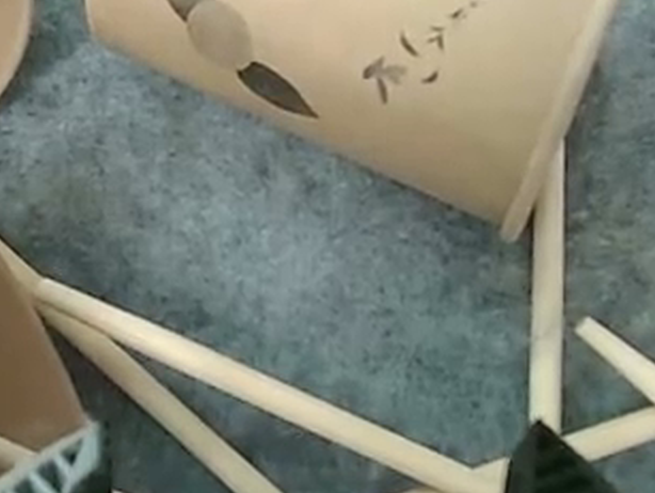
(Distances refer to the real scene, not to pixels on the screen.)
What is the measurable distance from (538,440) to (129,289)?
9.2cm

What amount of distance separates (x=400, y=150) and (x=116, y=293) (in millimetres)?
64

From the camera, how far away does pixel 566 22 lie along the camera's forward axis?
138 millimetres

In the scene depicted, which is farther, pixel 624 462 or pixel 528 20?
pixel 624 462

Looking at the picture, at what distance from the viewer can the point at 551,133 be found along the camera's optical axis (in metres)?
0.144

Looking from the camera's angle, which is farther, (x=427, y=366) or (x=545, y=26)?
(x=427, y=366)

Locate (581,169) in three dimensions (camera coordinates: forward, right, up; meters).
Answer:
(0.201, 0.050, 0.015)

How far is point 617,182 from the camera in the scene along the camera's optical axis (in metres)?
0.201

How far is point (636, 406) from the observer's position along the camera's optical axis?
0.187 meters

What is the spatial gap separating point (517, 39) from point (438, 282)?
0.063 m

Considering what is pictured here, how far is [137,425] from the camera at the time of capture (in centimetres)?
17.9

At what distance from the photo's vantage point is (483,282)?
19.2 centimetres

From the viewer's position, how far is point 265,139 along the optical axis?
0.198m

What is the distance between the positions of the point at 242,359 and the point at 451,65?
7.1cm

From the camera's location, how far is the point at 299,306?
0.188 m

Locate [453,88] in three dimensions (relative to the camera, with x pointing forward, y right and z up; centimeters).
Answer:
(14.7, 1.8, 2.3)

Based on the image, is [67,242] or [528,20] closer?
[528,20]

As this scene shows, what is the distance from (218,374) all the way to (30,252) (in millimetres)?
47

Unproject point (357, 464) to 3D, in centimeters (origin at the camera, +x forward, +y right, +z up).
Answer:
(18.0, 0.6, -4.1)

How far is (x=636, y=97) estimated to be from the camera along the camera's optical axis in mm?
207
